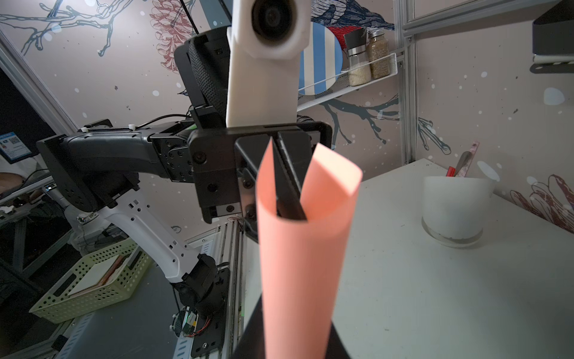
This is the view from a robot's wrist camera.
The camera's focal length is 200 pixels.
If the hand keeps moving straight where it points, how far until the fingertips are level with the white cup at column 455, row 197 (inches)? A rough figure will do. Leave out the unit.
11

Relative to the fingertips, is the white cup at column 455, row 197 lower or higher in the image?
higher

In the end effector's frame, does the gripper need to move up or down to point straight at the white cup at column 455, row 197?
down

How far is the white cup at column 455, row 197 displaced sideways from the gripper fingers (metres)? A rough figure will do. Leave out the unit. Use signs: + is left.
-0.32

